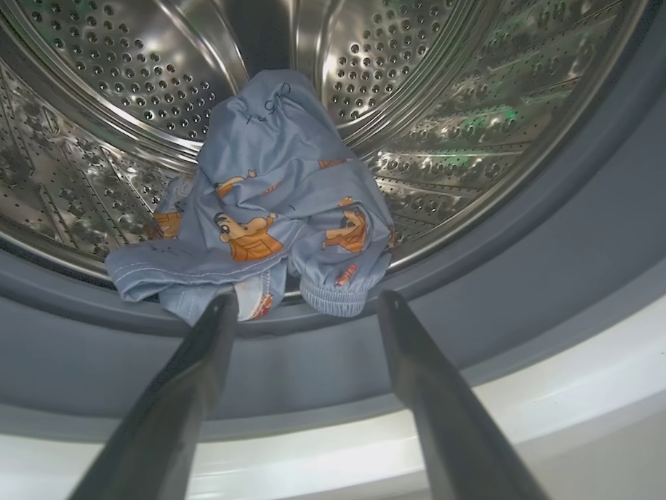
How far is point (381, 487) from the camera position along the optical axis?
0.772ft

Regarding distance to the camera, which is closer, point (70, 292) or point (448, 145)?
point (70, 292)

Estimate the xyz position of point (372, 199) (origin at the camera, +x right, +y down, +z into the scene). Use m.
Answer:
(0.028, -0.035, 0.246)

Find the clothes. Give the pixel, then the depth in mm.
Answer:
[274,212], 236 mm

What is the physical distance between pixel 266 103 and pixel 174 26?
20.2 cm

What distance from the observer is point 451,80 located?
389mm

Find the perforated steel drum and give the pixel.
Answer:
(93, 95)

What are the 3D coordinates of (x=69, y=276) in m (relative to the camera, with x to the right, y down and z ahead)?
(-0.138, 0.014, 0.179)

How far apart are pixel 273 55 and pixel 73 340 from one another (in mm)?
329

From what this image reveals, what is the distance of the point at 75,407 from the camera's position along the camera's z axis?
0.142 metres

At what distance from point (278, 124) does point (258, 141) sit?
1.8cm

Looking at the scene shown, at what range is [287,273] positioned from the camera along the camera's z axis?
0.218 m

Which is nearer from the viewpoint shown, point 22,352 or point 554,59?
point 22,352

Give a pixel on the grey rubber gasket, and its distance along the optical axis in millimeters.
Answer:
(544,225), 169 millimeters

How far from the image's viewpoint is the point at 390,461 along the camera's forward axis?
0.230m

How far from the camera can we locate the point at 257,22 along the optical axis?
0.346 m

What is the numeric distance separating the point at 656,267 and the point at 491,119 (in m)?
0.253

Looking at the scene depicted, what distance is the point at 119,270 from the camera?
0.184 m

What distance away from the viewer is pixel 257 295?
0.673ft

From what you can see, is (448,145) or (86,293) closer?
(86,293)
